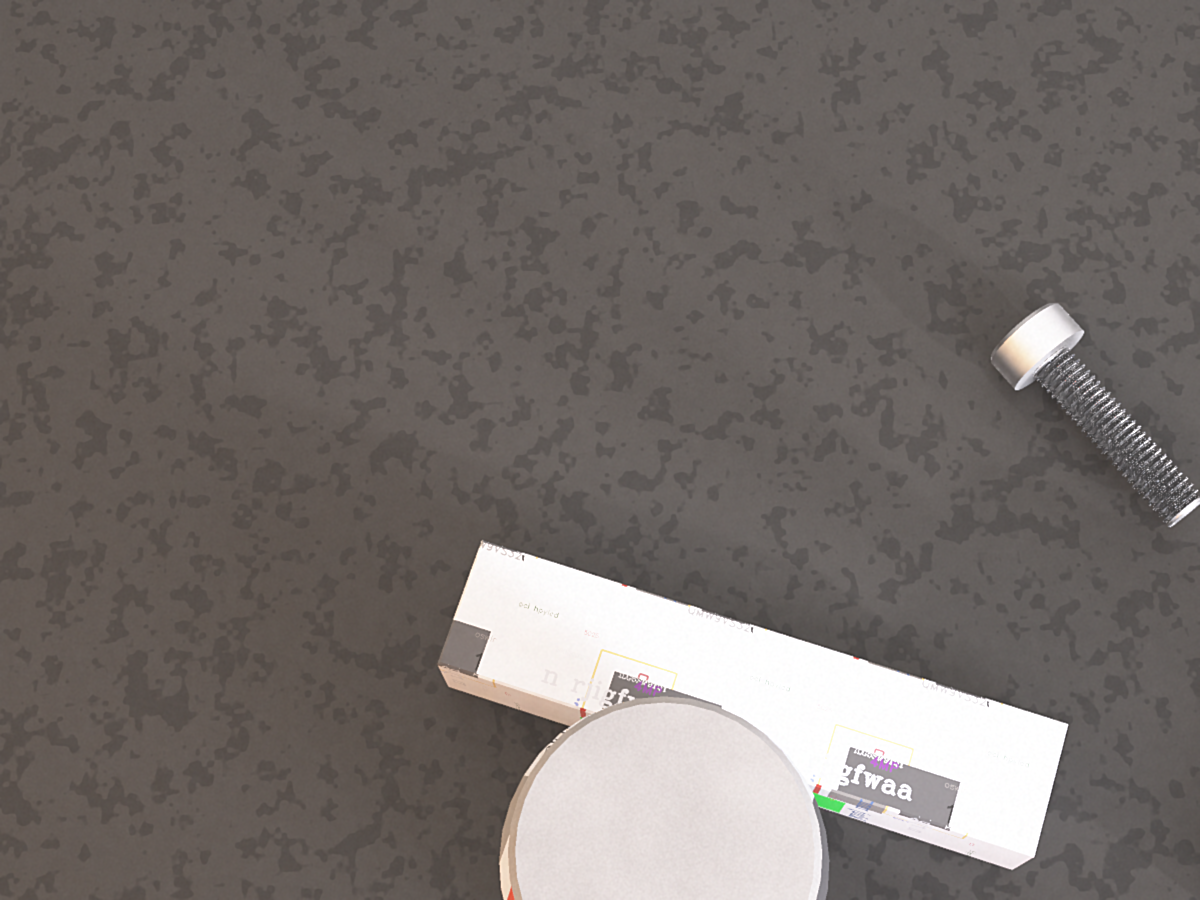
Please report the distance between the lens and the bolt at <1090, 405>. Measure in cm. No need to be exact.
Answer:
65cm
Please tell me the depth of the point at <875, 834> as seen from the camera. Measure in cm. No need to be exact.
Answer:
62cm
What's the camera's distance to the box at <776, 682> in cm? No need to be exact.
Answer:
60cm
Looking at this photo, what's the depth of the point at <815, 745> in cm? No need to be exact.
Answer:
60cm
